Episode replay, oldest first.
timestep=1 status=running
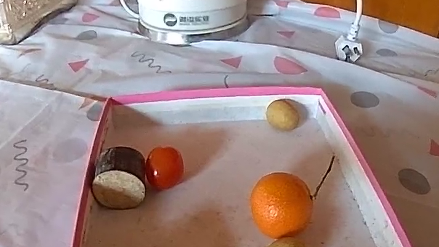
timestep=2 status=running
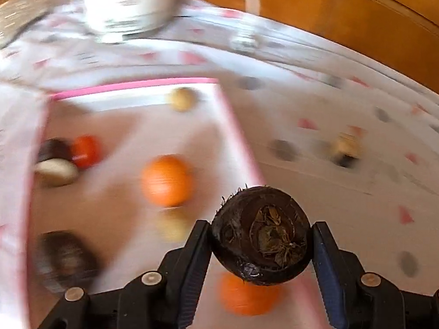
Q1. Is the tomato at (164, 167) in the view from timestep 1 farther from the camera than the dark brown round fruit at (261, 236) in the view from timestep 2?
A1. Yep

